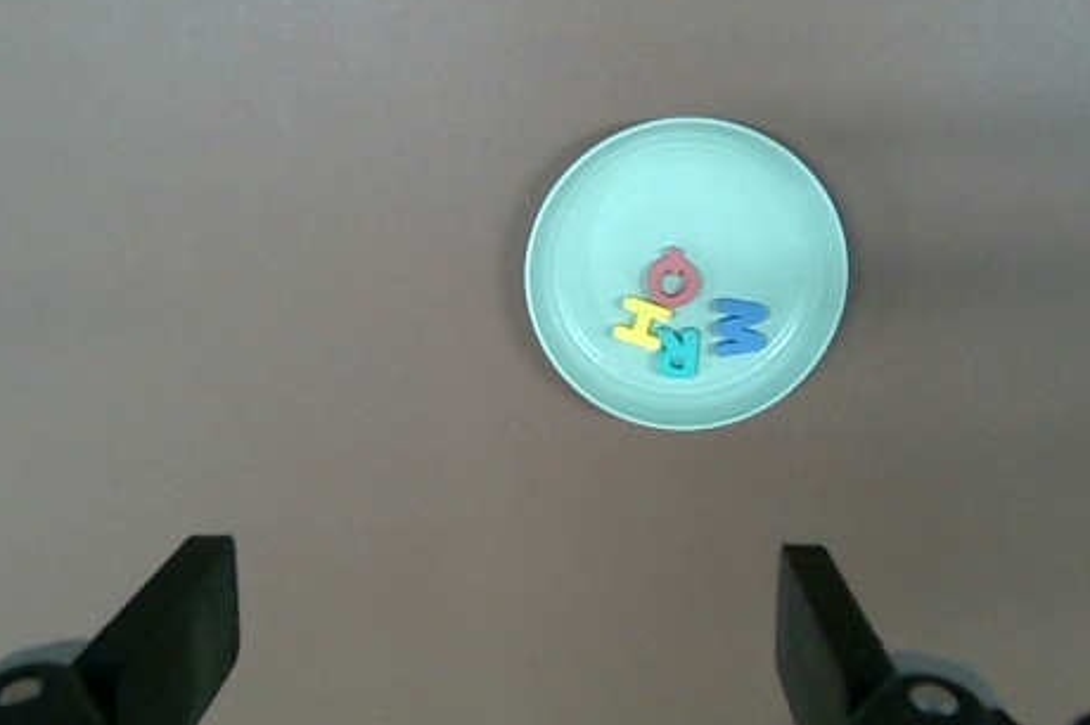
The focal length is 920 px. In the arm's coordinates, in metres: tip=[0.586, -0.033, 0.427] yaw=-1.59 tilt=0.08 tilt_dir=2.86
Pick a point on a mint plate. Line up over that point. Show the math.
Mint plate: at (586, 259)
Spot straight below the gripper: (566, 231)
Offset right in the image ≈ 0.011 m
Offset up in the image ≈ -0.019 m
Image right, in the arm's axes = (cos(yaw), sin(yaw)) = (cos(-1.59), sin(-1.59)) = (-0.019, -1.000)
Image up, in the arm's axes = (-sin(yaw), cos(yaw)) = (1.000, -0.019)
Move = offset right * image right + offset up * image up = 0.011 * (-0.019, -1.000) + (-0.019) * (1.000, -0.019) = (-0.019, -0.011) m
New position = tip + move = (0.586, -0.033) + (-0.019, -0.011) = (0.567, -0.044) m
Distance to move = sqrt((-0.019)^2 + (-0.011)^2) = 0.022 m
Lined up to begin with (within 0.02 m)? 0.022 >= 0.02, so no
